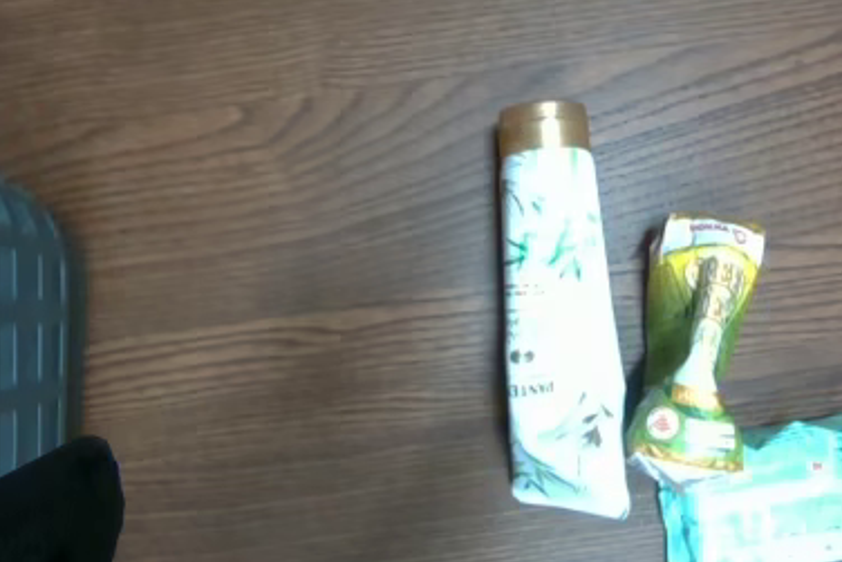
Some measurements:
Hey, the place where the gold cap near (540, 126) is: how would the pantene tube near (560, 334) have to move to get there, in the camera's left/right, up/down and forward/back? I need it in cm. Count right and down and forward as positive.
-0.9, -10.5, 1.5
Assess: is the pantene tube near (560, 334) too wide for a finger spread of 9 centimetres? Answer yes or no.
No.
